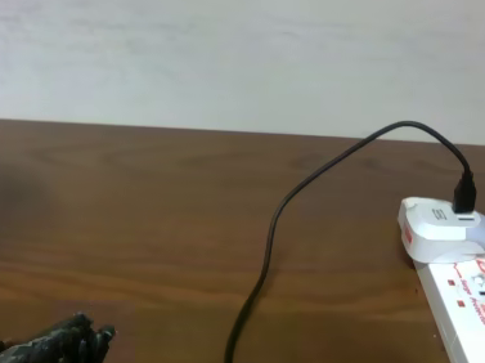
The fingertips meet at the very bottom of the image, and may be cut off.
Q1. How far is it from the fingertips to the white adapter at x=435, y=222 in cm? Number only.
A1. 27.0

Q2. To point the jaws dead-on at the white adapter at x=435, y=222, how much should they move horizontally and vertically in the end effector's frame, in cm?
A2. right by 11.2; down by 8.6

